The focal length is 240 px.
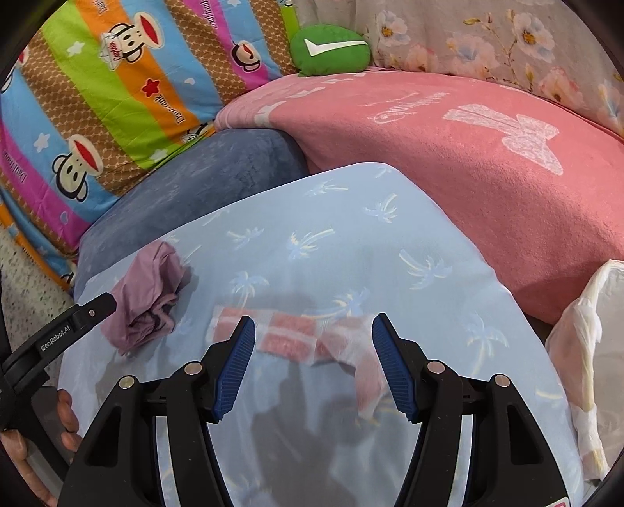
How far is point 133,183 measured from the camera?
64.0 centimetres

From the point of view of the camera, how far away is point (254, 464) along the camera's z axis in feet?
0.406

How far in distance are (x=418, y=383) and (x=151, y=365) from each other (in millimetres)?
250

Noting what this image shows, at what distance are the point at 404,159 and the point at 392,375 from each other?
336mm

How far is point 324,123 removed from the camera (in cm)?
42.6

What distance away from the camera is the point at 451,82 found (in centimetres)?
48.1

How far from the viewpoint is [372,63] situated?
0.796 metres

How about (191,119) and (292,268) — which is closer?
(292,268)

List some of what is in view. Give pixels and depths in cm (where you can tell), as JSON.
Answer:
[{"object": "pink blanket", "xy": [468, 175], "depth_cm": 26.0}, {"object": "blue pillow", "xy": [351, 242], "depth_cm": 23.8}, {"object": "pink-and-white striped cloth", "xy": [293, 335], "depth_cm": 18.3}, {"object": "white bag-lined bin", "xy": [585, 332]}, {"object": "green plush", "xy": [332, 51]}]

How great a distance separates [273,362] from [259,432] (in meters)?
0.058

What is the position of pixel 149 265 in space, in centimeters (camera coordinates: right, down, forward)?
(-15.8, 0.2, 19.5)

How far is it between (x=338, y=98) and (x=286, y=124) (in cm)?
14.0

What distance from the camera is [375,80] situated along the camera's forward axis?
57.0cm

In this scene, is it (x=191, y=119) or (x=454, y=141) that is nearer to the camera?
(x=454, y=141)

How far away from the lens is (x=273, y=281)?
228 mm

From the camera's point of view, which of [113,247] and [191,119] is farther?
[191,119]

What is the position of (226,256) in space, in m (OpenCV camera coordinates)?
(-0.101, -0.007, 0.268)

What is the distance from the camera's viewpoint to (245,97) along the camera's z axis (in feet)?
2.387
